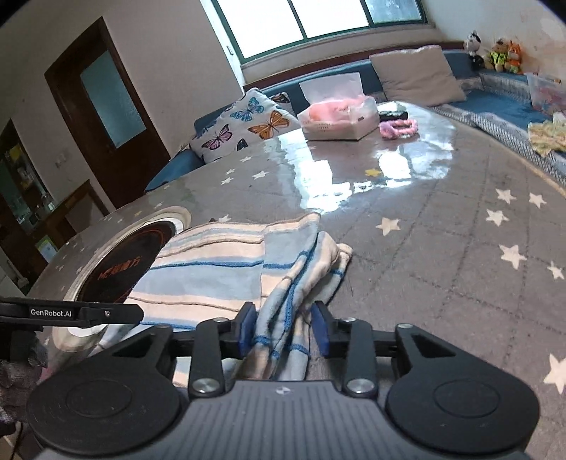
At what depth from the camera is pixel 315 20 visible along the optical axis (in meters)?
1.890

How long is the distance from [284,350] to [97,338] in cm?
24.6

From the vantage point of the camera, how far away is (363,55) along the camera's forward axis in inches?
70.05

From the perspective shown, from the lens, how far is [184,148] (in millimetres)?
1711

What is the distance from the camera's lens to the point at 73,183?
2.080 m

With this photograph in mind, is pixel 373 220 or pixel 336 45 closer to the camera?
pixel 373 220

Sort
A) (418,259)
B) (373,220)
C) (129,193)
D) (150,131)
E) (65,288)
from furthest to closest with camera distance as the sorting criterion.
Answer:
1. (129,193)
2. (150,131)
3. (65,288)
4. (373,220)
5. (418,259)

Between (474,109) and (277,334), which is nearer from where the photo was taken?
(277,334)

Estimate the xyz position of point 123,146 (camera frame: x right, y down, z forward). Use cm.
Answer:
(-155.5, -96.1, 211.5)

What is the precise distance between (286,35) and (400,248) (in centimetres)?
272.8

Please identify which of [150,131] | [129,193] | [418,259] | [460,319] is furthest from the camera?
[129,193]

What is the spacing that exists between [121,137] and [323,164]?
2.686 metres

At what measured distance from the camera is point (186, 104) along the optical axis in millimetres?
1791

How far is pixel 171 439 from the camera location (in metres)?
0.039

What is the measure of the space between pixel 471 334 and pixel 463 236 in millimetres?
90

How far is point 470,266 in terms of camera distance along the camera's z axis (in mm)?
157

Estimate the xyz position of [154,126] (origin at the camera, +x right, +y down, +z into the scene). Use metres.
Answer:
(-1.070, -0.986, 1.863)

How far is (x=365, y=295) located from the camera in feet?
0.581

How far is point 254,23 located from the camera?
1895 millimetres

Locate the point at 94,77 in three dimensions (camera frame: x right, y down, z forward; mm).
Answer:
(-1877, -1671, 1722)

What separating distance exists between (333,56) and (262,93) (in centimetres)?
106.2

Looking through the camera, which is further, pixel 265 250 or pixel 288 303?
pixel 265 250

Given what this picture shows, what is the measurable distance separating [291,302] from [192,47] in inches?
85.18
